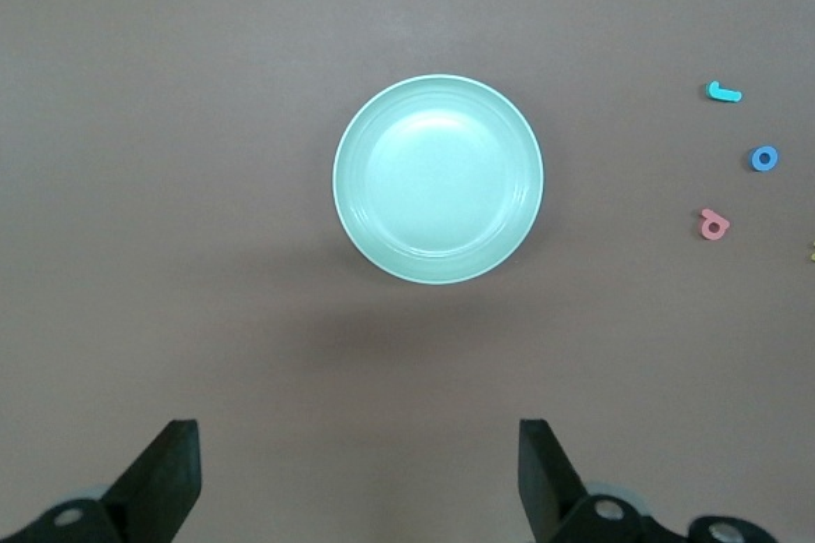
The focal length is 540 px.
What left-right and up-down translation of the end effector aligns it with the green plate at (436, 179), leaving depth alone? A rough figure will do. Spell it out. Right fifty millimetres and up seventy-six millimetres
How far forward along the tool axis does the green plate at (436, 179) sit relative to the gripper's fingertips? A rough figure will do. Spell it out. Three hundred seventy-three millimetres
